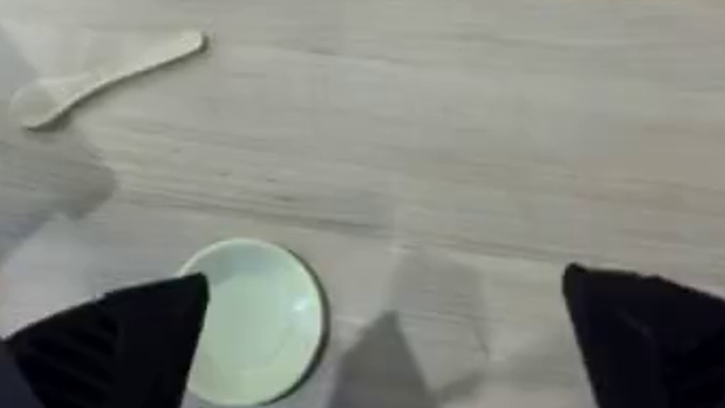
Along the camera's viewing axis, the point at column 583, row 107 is 38 centimetres out.
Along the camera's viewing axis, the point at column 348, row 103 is 40 centimetres out.
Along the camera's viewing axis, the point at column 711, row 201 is 36 centimetres out.
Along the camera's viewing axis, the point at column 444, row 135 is 39 centimetres out.
